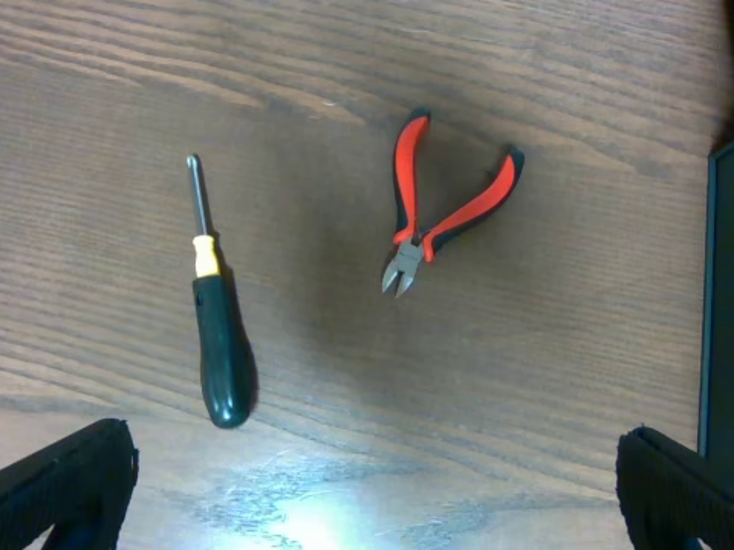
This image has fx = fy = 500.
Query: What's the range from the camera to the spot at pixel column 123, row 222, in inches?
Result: Its depth is about 11 in.
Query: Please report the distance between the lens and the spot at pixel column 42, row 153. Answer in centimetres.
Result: Somewhere near 29 cm.
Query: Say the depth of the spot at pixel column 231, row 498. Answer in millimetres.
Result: That's 250 mm.
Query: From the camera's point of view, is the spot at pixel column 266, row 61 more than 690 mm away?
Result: No.
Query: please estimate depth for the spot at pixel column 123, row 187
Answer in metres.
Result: Looks like 0.29 m.
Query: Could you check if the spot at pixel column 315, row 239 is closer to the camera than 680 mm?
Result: Yes.
